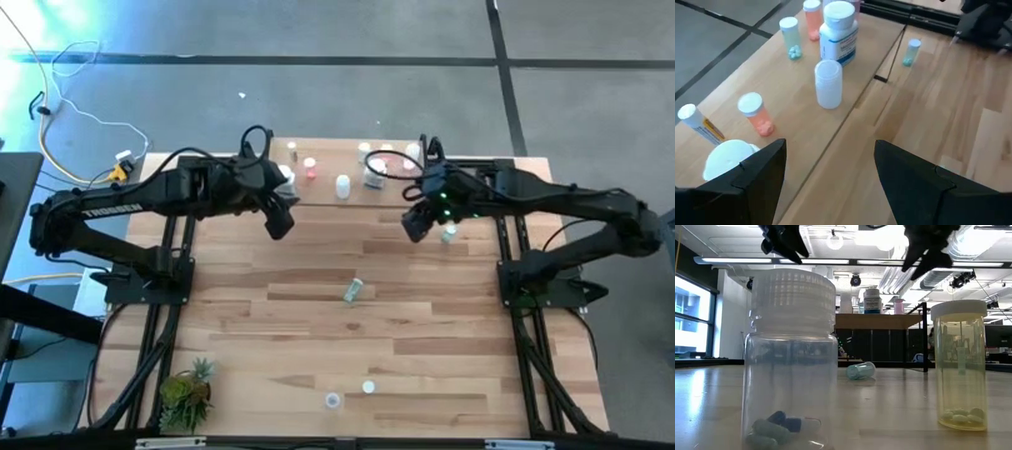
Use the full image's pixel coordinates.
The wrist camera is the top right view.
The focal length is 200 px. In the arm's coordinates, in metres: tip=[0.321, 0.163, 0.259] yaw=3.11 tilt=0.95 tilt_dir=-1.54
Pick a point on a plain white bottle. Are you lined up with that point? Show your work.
Plain white bottle: pixel (828, 84)
Going straight down, the gripper lands at: (837, 218)
Error right in the picture ≈ -0.003 m
Error up in the picture ≈ 0.114 m
Picture right, in the arm's axes = (cos(yaw), sin(yaw)) = (cos(3.11), sin(3.11)) = (-1.000, 0.032)
Picture up, in the arm's axes = (-sin(yaw), cos(yaw)) = (-0.032, -1.000)
Move = error right × picture right + error up × picture up = -0.003 × (-1.000, 0.032) + 0.114 × (-0.032, -1.000) = (-0.001, -0.114) m
Target = tip + move = (0.321, 0.163) + (-0.001, -0.114) = (0.320, 0.049) m
Distance to move = √((-0.001)² + (-0.114)²) = 0.114 m
Lined up (within 0.02 m)? 0.114 ≥ 0.02, so no
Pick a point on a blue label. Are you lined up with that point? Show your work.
Blue label: pixel (846, 49)
Going straight down, the gripper lands at: (837, 218)
Error right in the picture ≈ 0.025 m
Error up in the picture ≈ 0.193 m
Picture right, in the arm's axes = (cos(yaw), sin(yaw)) = (cos(3.11), sin(3.11)) = (-1.000, 0.032)
Picture up, in the arm's axes = (-sin(yaw), cos(yaw)) = (-0.032, -1.000)
Move = error right × picture right + error up × picture up = 0.025 × (-1.000, 0.032) + 0.193 × (-0.032, -1.000) = (-0.031, -0.192) m
Target = tip + move = (0.321, 0.163) + (-0.031, -0.192) = (0.290, -0.029) m
Distance to move = √((-0.031)² + (-0.192)²) = 0.194 m
Lined up (within 0.02 m)? 0.194 ≥ 0.02, so no
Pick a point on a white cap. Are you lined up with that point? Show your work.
White cap: pixel (750, 102)
Going straight down, the gripper lands at: (837, 218)
Error right in the picture ≈ -0.087 m
Error up in the picture ≈ 0.085 m
Picture right, in the arm's axes = (cos(yaw), sin(yaw)) = (cos(3.11), sin(3.11)) = (-1.000, 0.032)
Picture up, in the arm's axes = (-sin(yaw), cos(yaw)) = (-0.032, -1.000)
Move = error right × picture right + error up × picture up = -0.087 × (-1.000, 0.032) + 0.085 × (-0.032, -1.000) = (0.084, -0.088) m
Target = tip + move = (0.321, 0.163) + (0.084, -0.088) = (0.405, 0.075) m
Distance to move = √(0.084² + (-0.088)²) = 0.122 m
Lined up (within 0.02 m)? 0.122 ≥ 0.02, so no
